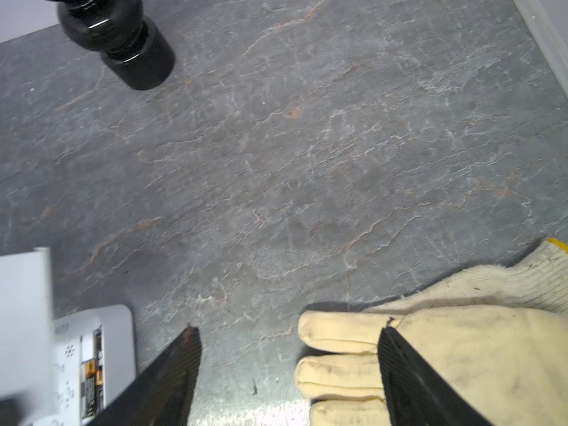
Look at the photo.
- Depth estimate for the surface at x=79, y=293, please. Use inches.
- 12.3 inches.
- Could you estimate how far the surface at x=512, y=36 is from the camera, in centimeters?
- 30.3 centimeters.
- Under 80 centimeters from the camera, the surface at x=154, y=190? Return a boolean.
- True
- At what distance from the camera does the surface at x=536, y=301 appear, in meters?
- 0.222 meters.
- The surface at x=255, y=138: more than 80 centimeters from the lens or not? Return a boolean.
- False
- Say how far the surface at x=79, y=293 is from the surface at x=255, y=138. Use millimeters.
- 294 millimeters.
